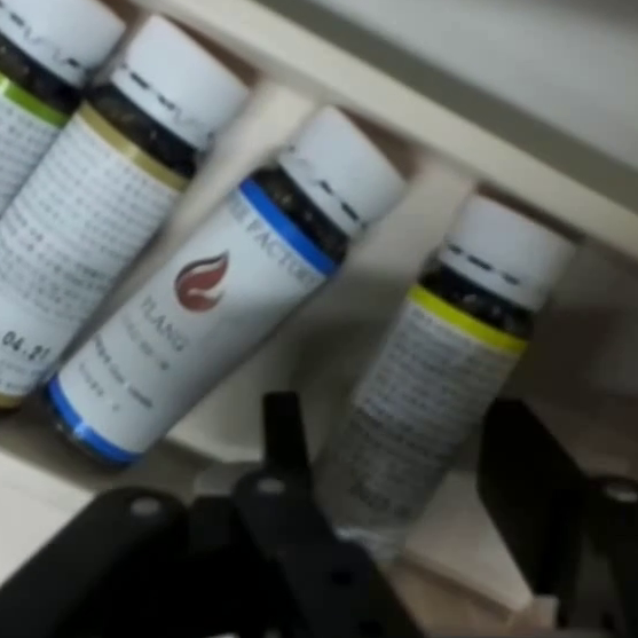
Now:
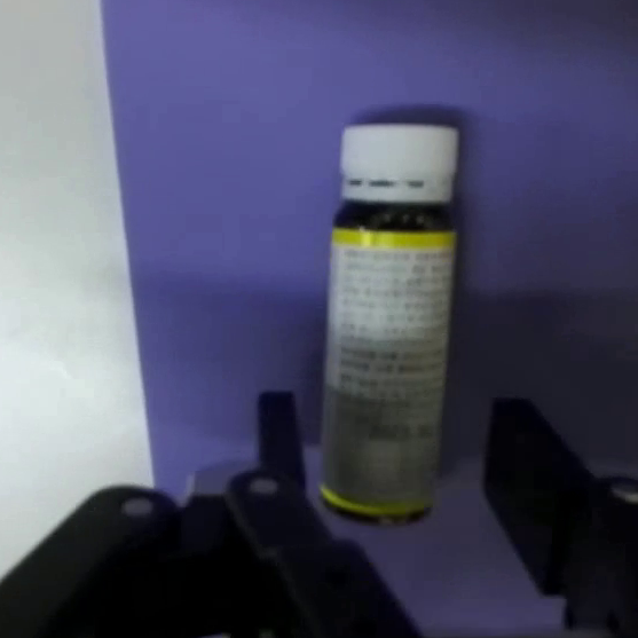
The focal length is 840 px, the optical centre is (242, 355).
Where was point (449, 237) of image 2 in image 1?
moved
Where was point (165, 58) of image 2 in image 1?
out of view
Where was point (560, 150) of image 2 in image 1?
out of view
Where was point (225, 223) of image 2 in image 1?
out of view
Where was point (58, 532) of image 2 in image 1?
on the gripper
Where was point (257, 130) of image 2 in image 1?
out of view
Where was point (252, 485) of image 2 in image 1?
on the gripper
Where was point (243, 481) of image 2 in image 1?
on the gripper
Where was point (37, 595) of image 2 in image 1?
on the gripper
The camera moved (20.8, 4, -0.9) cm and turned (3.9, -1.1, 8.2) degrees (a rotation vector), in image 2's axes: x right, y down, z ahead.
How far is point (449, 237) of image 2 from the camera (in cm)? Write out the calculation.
In image 1: it moved, so can't triangulate
Estimated depth ≈ 16.3 cm
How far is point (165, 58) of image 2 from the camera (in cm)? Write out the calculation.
In image 1: out of view, so can't triangulate
Estimated depth ≈ 17.3 cm
